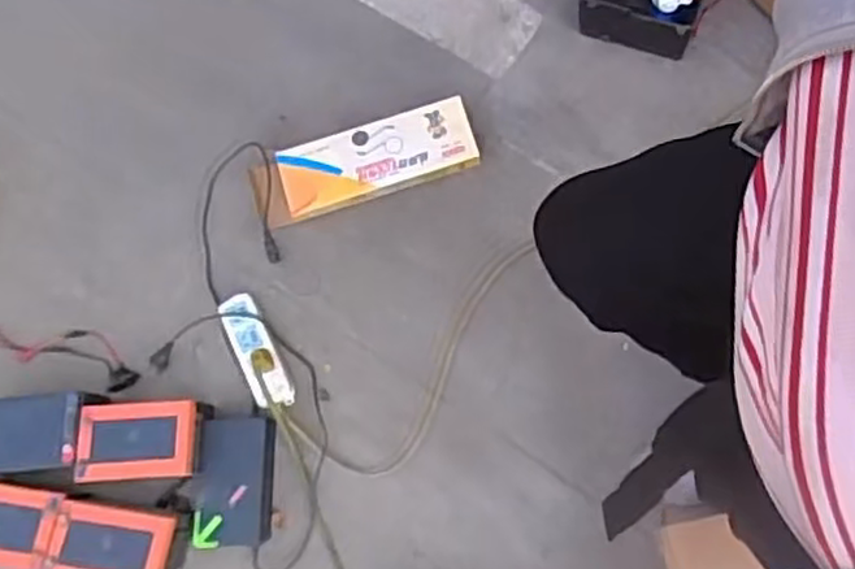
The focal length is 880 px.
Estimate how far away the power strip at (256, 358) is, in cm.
131.3
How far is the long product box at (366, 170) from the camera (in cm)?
142.3
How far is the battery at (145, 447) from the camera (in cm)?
123.6
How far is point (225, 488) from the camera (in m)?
1.218
